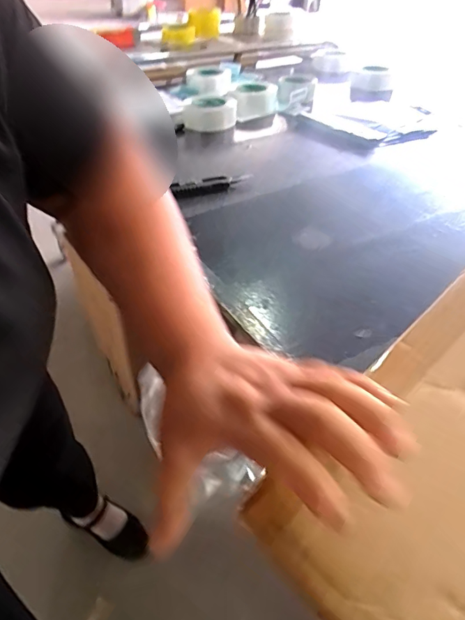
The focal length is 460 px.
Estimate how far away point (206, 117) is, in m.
1.09
